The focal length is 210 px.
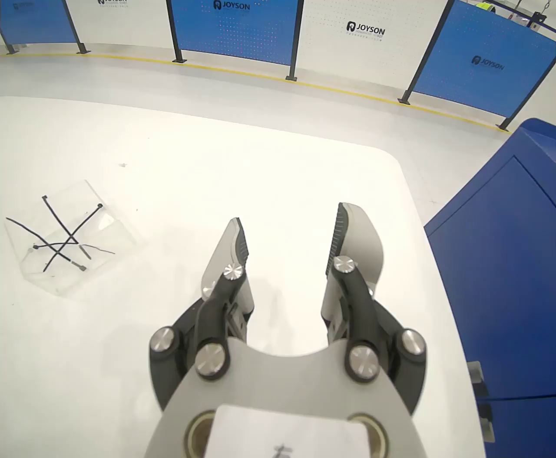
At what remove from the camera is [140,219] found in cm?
25.7

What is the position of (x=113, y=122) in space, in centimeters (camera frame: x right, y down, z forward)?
(-33.7, -19.0, 38.6)

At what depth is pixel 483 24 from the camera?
1927mm

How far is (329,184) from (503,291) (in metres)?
0.267

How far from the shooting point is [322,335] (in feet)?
0.646

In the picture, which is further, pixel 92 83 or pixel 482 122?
pixel 482 122

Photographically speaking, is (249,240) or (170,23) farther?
(170,23)

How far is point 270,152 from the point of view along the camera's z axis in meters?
0.379

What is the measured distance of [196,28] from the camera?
7.708 feet

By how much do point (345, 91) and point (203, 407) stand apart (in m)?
3.188

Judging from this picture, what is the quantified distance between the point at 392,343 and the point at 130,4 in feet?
12.591

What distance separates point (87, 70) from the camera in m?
2.278

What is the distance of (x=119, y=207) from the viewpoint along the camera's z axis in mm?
264

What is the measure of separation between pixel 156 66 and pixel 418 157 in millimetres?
3229

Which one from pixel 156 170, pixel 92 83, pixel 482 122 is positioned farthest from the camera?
pixel 482 122

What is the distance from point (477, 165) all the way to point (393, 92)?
1449mm

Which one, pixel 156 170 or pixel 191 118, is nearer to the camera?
pixel 156 170

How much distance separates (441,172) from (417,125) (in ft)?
2.800

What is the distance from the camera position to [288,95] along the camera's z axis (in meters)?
2.354

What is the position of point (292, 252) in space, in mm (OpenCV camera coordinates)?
(13, 41, 253)

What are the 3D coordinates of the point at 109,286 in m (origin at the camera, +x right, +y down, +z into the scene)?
(-0.178, 0.069, 0.200)

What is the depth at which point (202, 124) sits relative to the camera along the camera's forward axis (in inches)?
16.32

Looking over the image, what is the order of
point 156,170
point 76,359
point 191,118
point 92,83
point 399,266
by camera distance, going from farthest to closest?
point 92,83 → point 191,118 → point 156,170 → point 399,266 → point 76,359
